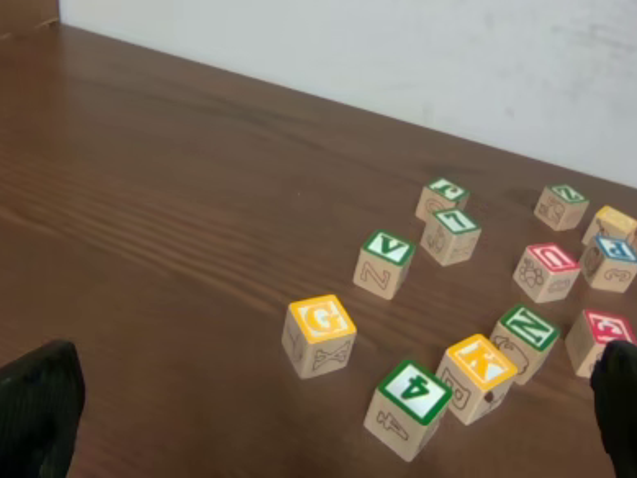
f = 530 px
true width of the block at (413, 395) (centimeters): 3.3
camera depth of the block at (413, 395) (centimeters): 26.2
